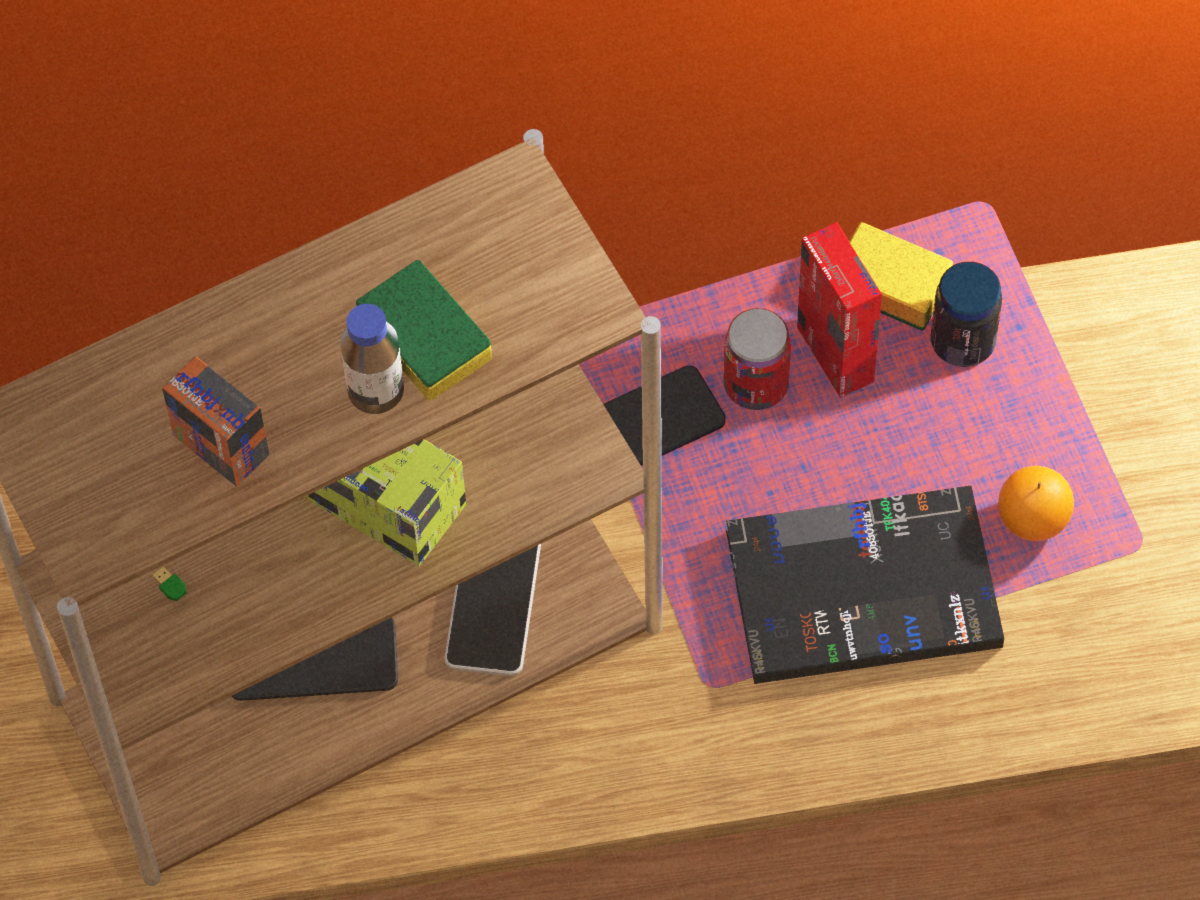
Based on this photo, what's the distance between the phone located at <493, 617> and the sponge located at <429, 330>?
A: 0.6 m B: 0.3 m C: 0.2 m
A
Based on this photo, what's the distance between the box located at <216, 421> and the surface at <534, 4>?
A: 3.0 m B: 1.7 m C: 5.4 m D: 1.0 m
D
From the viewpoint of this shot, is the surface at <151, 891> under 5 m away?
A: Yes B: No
A
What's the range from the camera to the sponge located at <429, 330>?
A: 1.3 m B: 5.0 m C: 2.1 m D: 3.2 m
D
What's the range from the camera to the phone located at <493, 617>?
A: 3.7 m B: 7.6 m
A
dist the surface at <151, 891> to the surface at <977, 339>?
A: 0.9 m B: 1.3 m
A
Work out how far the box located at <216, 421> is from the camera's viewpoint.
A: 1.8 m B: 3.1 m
B
